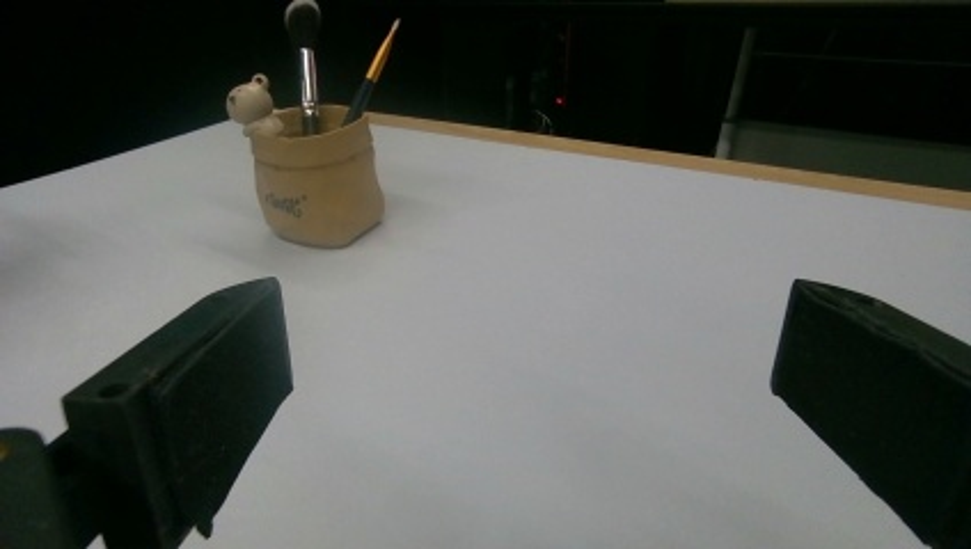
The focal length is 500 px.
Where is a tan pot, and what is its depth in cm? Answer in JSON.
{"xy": [319, 191], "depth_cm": 31.0}
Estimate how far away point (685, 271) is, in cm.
28.8
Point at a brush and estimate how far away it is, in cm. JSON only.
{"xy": [305, 28], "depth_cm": 31.8}
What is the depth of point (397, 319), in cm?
26.5
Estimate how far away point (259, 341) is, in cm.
7.9
